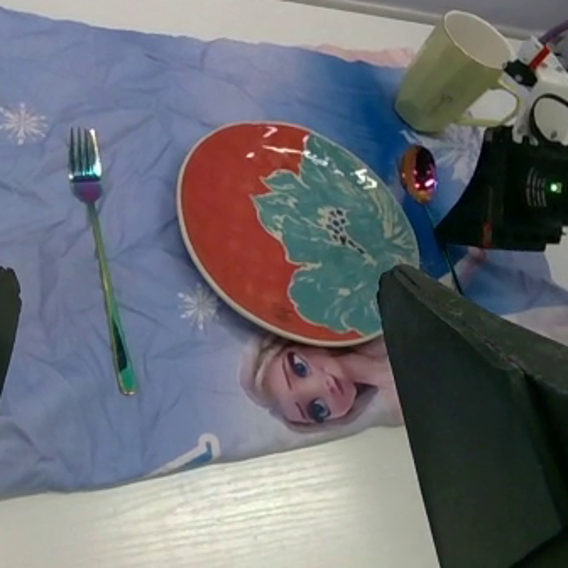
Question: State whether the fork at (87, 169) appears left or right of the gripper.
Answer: left

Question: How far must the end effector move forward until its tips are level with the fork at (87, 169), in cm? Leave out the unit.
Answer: 25.8

